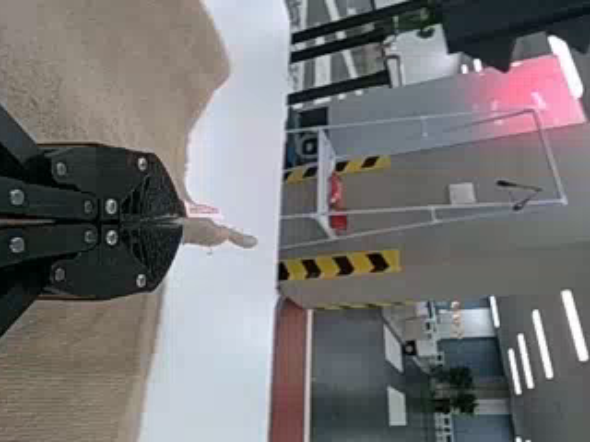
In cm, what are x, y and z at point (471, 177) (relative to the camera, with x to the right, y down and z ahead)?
(95.6, -23.5, 212.0)

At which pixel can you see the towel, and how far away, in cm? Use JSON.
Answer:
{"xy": [93, 83], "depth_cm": 26.1}

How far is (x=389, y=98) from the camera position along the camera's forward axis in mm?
2542

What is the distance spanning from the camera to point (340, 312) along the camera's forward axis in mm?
4028

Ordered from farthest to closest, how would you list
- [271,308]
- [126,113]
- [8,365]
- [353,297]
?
[353,297], [271,308], [126,113], [8,365]

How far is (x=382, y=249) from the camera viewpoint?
2126mm

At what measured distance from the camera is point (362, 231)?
2.175m

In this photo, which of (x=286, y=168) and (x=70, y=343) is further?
(x=286, y=168)

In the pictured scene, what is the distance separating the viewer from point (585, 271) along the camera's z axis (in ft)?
6.831

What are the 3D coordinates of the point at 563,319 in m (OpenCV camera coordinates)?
(4.067, 1.499, 5.826)

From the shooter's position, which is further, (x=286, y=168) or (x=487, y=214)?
(x=286, y=168)

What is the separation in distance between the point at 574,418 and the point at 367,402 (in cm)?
369.1

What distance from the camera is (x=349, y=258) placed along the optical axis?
7.131 ft

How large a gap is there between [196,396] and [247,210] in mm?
210

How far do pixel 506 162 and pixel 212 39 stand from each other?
2.113m

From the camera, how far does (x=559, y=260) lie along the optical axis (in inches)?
77.42

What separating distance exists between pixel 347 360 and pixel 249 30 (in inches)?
153.93

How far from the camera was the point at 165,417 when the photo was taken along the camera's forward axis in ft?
1.001
